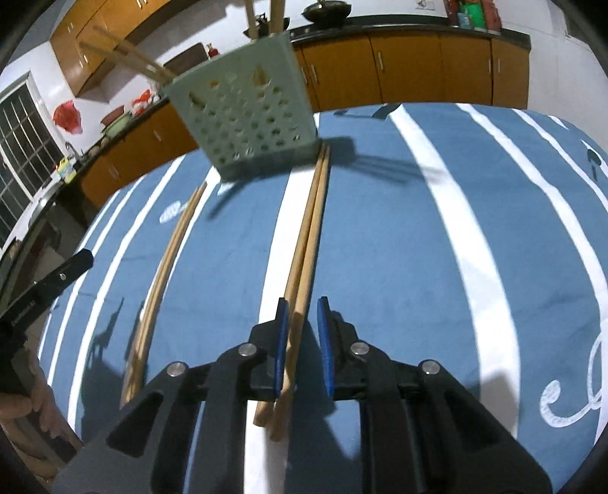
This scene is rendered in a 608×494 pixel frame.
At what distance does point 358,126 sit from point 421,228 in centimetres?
19.0

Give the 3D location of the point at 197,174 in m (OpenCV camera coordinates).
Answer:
(-0.161, -0.112, 0.321)

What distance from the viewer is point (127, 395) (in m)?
0.127

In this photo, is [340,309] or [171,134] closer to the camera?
[340,309]

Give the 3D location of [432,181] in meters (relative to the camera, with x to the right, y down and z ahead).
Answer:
(0.116, -0.059, 0.180)

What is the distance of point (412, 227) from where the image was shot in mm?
157

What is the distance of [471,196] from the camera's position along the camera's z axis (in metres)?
0.157

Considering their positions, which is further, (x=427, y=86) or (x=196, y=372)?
(x=427, y=86)

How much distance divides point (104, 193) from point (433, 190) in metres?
1.952

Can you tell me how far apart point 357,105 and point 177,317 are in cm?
144.3

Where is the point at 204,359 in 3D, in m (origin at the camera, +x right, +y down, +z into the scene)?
(-0.068, 0.078, 0.139)

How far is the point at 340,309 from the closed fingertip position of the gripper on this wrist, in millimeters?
23

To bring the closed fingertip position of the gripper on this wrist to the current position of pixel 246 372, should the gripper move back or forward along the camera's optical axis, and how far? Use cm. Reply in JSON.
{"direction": "back", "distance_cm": 6.0}

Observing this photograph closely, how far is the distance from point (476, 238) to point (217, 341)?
0.198 m

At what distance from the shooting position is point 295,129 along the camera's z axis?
0.707 feet

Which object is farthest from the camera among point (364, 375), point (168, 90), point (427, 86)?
point (427, 86)

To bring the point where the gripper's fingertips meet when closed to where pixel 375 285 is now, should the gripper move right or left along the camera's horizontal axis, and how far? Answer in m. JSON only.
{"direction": "right", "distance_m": 0.045}

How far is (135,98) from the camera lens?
1.532m

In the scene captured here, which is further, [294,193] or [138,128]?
[138,128]

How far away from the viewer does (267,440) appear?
3.81 inches

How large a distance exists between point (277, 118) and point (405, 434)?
24.5 centimetres

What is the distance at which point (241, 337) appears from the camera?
0.143 m

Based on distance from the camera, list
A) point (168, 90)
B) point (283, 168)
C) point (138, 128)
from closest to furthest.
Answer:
point (168, 90), point (283, 168), point (138, 128)

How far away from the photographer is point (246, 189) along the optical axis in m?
0.249

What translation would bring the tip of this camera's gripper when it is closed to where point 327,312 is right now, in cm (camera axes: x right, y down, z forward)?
(1.0, -0.7, -2.6)

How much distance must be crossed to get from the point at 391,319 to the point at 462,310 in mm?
45

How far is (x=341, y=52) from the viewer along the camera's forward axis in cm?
92.9
